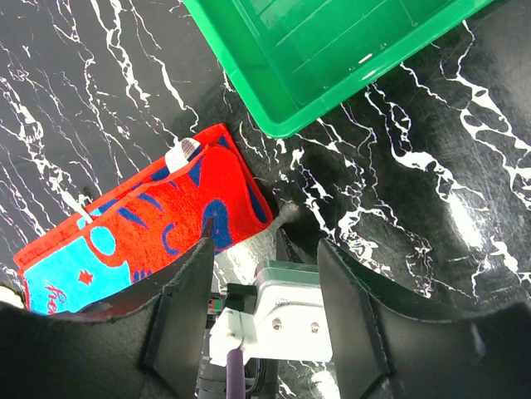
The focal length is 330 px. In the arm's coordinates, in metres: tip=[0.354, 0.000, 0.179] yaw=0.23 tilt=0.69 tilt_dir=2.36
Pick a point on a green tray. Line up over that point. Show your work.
Green tray: at (295, 57)
Going straight down, the gripper lands at: (341, 174)
Error right in the image ≈ -0.042 m
Error up in the image ≈ 0.098 m
Image right, in the arm's axes = (cos(yaw), sin(yaw)) = (cos(0.23), sin(0.23)) = (0.974, 0.228)
Image up, in the arm's axes = (-sin(yaw), cos(yaw)) = (-0.228, 0.974)
Move = error right * image right + error up * image up = -0.042 * (0.974, 0.228) + 0.098 * (-0.228, 0.974) = (-0.063, 0.086) m
Target = tip + move = (0.354, 0.000) + (-0.063, 0.086) = (0.291, 0.086) m
Distance to move = sqrt((-0.063)^2 + 0.086^2) = 0.107 m
Lined up before the move (within 0.02 m)? 0.107 >= 0.02, so no
